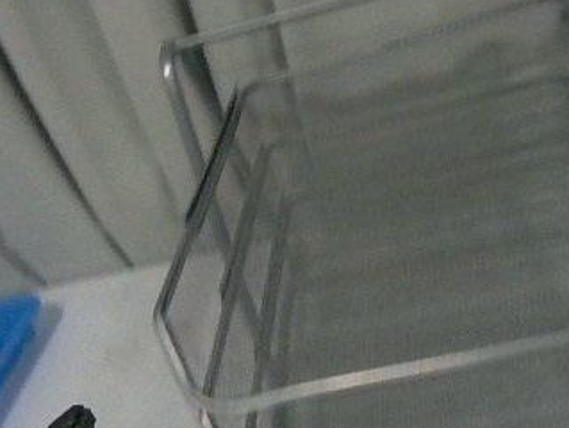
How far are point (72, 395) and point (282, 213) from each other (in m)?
0.24

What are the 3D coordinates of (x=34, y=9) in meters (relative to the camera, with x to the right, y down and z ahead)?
(-0.205, -0.167, 0.594)

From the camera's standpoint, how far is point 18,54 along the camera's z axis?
0.61 metres

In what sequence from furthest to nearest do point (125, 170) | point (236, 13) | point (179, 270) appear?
point (125, 170)
point (236, 13)
point (179, 270)

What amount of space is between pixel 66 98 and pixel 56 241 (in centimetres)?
17.3

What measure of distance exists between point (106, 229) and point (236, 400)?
17.72 inches

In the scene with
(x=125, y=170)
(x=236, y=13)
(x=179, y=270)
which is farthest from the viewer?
(x=125, y=170)

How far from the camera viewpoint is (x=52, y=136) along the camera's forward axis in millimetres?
657

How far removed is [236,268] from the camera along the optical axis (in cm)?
44.2

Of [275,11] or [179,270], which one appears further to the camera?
[275,11]

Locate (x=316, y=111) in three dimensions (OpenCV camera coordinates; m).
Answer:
(0.028, -0.089, 0.629)

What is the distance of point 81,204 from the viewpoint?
71.8cm

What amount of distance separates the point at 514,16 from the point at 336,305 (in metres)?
0.27

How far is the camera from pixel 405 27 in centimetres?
58.4

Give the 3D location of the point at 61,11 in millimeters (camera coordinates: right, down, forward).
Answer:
(-183, -166, 594)

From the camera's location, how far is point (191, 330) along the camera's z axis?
36.1 centimetres

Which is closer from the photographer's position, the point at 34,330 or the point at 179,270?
the point at 179,270

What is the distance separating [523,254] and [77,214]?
0.43m

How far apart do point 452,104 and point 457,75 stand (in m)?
0.03

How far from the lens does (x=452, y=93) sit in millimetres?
612

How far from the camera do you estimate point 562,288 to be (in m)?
0.53

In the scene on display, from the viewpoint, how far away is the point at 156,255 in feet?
2.44

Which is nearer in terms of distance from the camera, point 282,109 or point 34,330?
point 282,109
